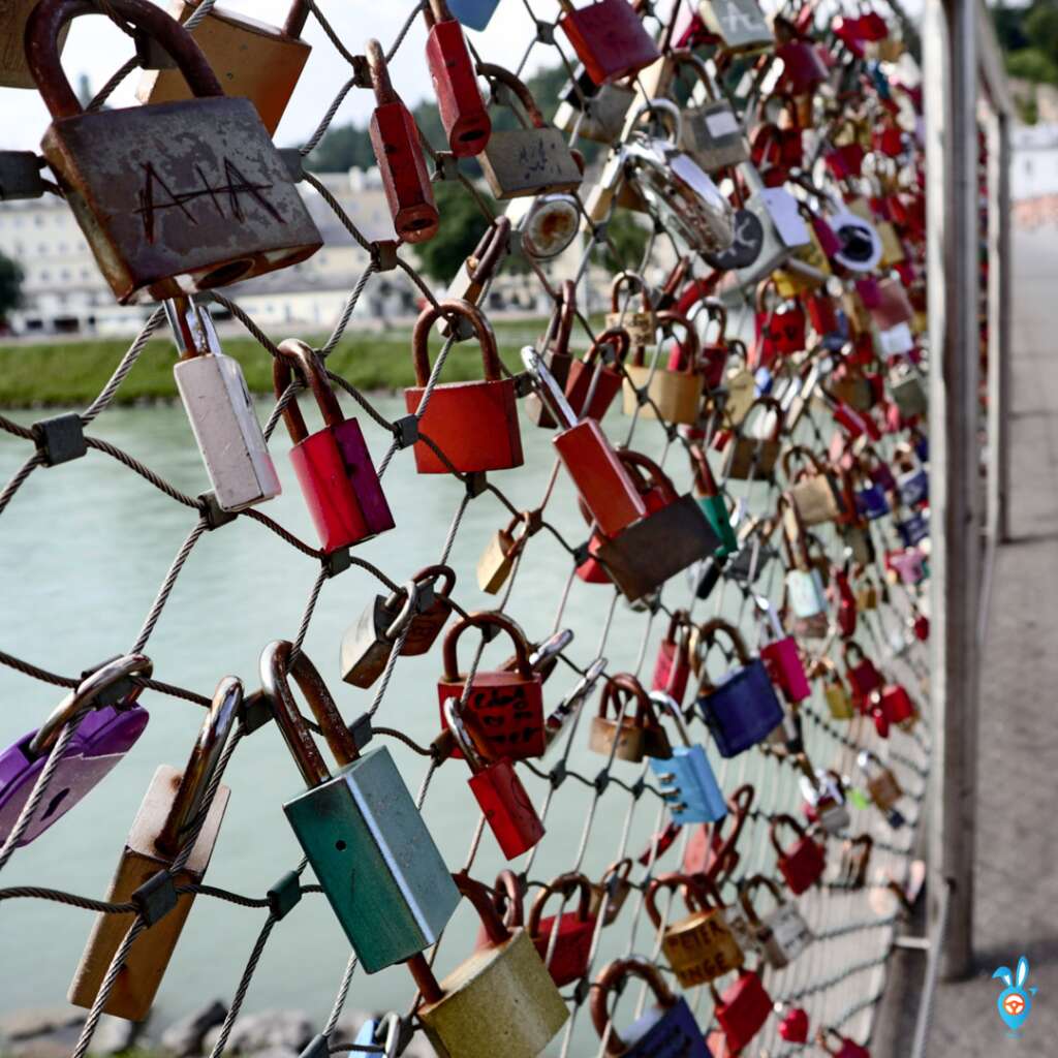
Taking depth into account, the silver padlock @ [220, 411] and the point at [598, 456] are 7.1 inches apart.
The camera is separated from the red padlock @ [332, 457] by 17.3 inches.
Along the camera's viewing axis, the padlock body @ [179, 194] is 14.5 inches out.
Ranking the blue padlock @ [736, 694] and the padlock @ [157, 853] by depth, the farther comes out as the blue padlock.
From the red padlock @ [332, 457] to the blue padlock @ [736, 694] it is 11.7 inches.
